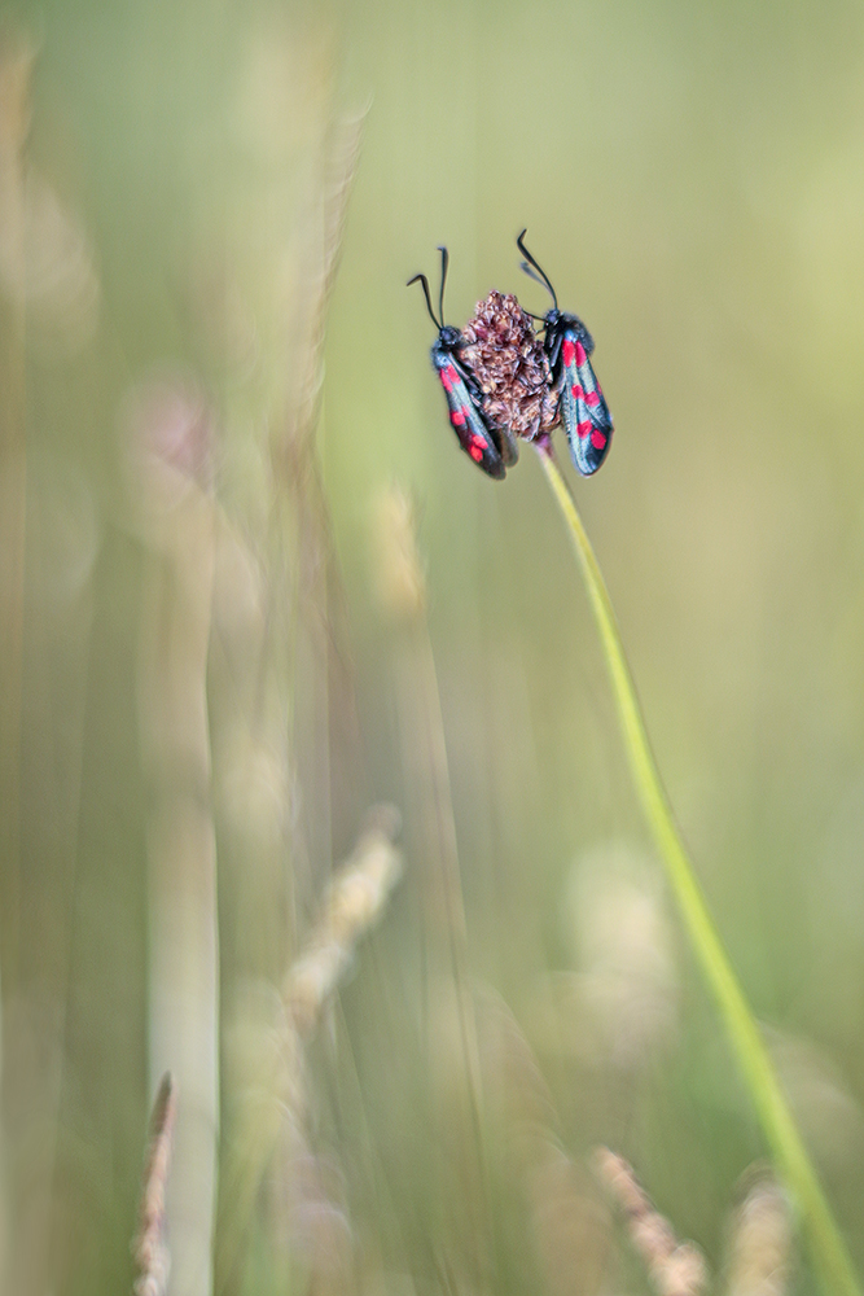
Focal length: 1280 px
### Range to the burnet moth near (573, 377)? Report lengths in centimetres. Format: JSON
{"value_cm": 14.5}

### Based on this photo, what's the distance between the brown seed head near (511, 367) and the burnet moth near (573, 377)? Report lengths in centimetres. Format: JSON
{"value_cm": 0.7}

### Can you estimate how long the burnet moth near (573, 377) is? Report lengths in centimetres. Format: JSON
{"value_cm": 2.9}

### how long the brown seed head near (511, 367) is? Report lengths in centimetres. Format: JSON
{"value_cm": 1.7}

